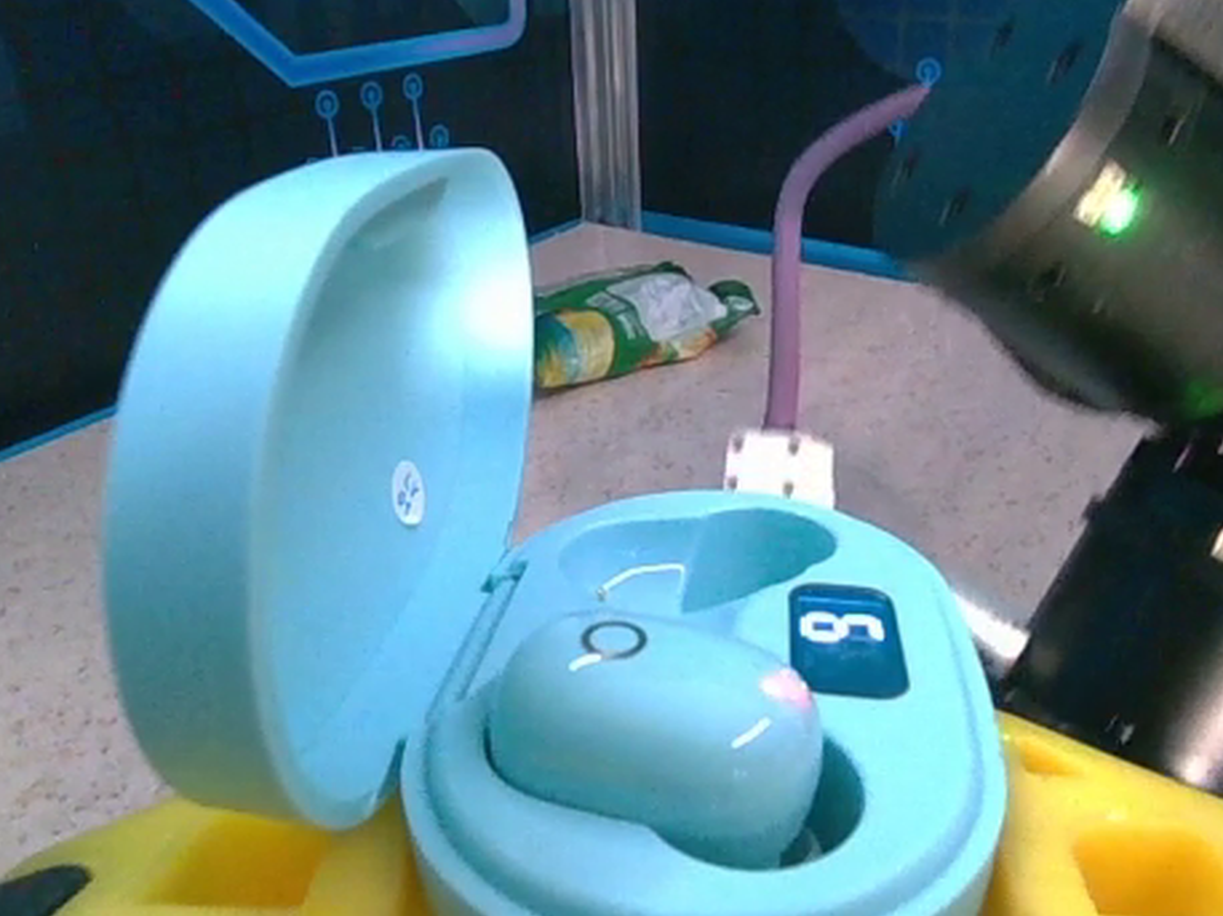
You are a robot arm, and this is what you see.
how far apart the seated earbud at x=674, y=727 and the charging case at x=324, y=599
(Unit: cm) 3cm
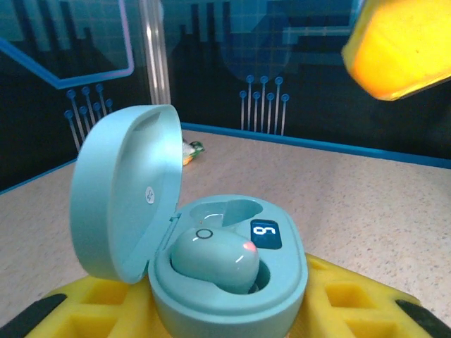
how far apart the charging case at x=127, y=223 and the seated earbud at x=218, y=256
(Unit: cm) 3cm
